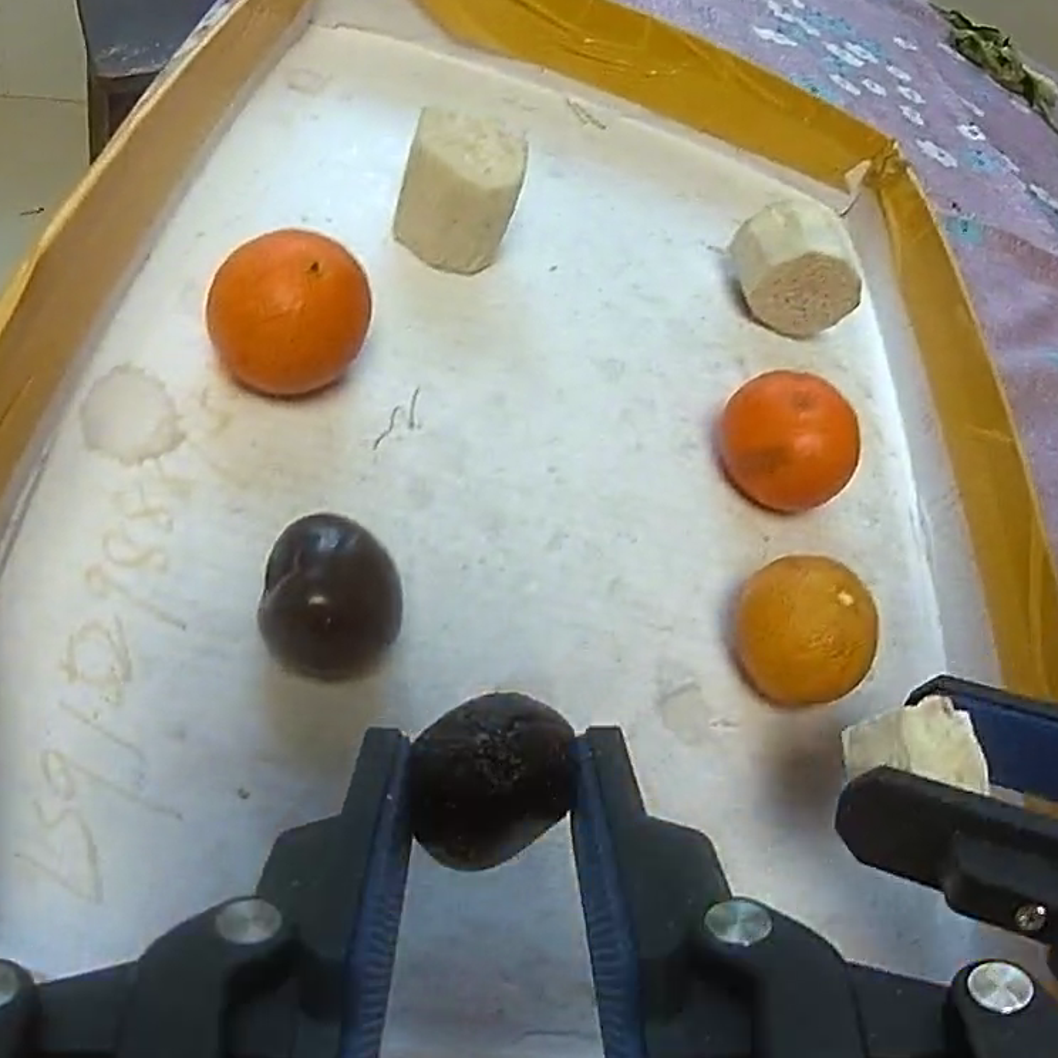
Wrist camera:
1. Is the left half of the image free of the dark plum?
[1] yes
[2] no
2
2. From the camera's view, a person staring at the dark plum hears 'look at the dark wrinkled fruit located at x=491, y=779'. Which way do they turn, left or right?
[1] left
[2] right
2
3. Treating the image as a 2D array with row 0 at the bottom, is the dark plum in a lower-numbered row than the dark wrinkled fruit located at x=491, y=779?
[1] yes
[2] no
2
